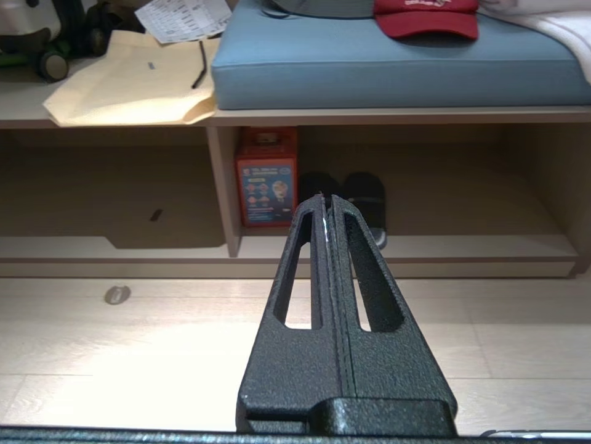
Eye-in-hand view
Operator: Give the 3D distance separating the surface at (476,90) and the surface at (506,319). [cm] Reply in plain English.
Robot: roughly 49.6 centimeters
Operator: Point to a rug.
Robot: I can't see the rug here.
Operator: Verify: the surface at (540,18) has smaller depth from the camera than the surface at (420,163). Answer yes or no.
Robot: yes
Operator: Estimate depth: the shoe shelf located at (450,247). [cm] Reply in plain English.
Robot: Somewhere near 93.2 centimeters.
